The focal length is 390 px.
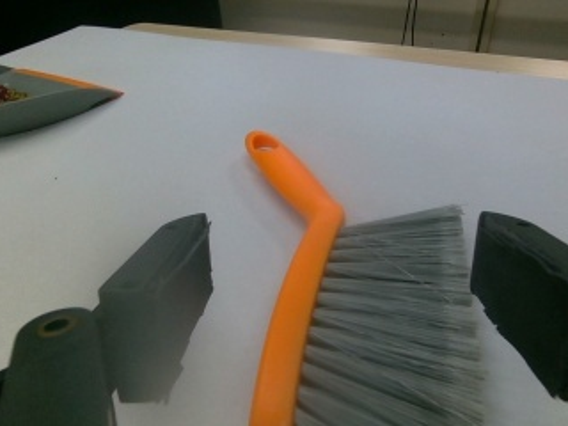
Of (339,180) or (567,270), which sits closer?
(567,270)

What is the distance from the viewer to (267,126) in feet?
0.989

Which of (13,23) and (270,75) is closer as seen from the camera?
(270,75)

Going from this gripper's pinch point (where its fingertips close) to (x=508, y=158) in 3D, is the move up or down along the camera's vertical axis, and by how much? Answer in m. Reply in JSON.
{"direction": "up", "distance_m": 0.041}

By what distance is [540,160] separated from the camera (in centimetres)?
23.2

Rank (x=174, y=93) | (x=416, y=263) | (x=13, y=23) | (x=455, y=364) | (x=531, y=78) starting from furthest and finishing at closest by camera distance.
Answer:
1. (x=13, y=23)
2. (x=174, y=93)
3. (x=531, y=78)
4. (x=416, y=263)
5. (x=455, y=364)

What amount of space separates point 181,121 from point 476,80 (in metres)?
0.255

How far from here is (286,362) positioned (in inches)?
5.72

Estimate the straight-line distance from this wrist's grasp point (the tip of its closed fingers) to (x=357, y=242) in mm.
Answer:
86

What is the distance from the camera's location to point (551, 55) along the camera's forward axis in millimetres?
1177

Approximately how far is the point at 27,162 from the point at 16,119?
62 mm

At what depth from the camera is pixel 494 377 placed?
138 mm

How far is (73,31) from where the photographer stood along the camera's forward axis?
1.944 feet

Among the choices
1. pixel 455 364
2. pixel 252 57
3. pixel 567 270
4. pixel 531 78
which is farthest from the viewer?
pixel 252 57

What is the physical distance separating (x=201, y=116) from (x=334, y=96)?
0.114 metres

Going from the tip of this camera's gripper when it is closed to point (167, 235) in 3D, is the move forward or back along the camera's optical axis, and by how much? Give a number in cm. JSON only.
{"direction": "back", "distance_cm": 2.5}

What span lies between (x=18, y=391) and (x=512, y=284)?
0.290 feet

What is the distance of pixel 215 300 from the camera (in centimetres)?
18.2

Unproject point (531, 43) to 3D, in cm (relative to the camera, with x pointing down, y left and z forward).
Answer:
(-54.6, -79.8, 118.6)

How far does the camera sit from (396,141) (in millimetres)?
267

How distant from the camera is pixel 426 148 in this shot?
0.256m

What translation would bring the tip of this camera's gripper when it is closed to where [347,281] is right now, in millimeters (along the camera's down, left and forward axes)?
(25, -14, 64)

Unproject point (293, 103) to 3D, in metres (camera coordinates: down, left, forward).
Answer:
(-0.093, -0.009, 0.328)

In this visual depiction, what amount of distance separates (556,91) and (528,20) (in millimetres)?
1137

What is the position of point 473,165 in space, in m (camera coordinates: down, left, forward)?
(-0.030, -0.119, 0.236)

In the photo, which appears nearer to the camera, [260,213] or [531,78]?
[260,213]

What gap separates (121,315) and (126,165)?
0.774 feet
